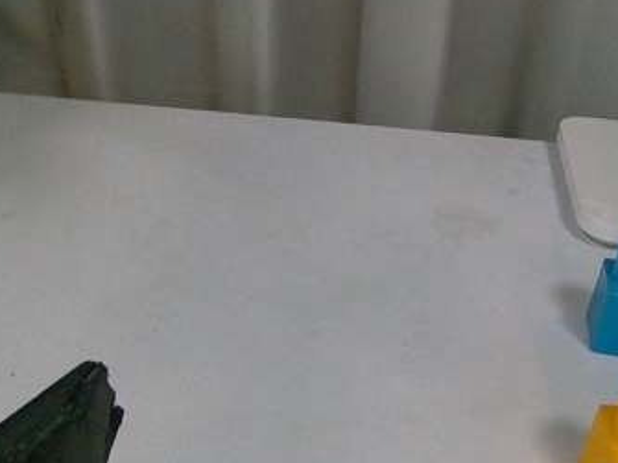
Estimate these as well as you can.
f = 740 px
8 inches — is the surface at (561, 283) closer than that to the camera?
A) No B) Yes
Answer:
A
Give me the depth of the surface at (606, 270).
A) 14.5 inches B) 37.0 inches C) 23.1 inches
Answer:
A
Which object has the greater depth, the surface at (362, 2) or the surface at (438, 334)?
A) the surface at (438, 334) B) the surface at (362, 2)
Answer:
B
